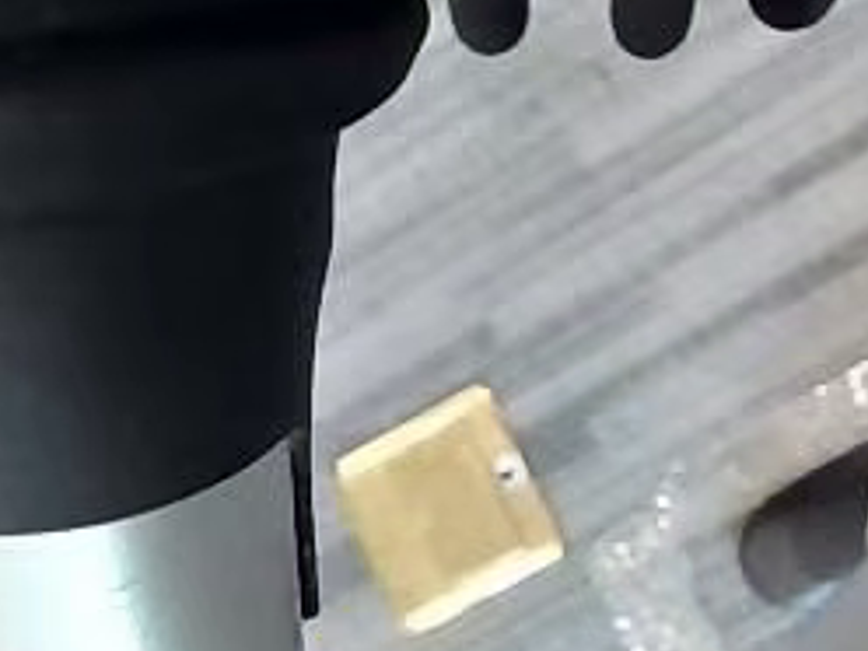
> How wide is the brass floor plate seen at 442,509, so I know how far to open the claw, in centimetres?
Around 11.6 centimetres, I'd say.
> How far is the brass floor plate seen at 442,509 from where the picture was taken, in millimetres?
The depth is 655 millimetres.
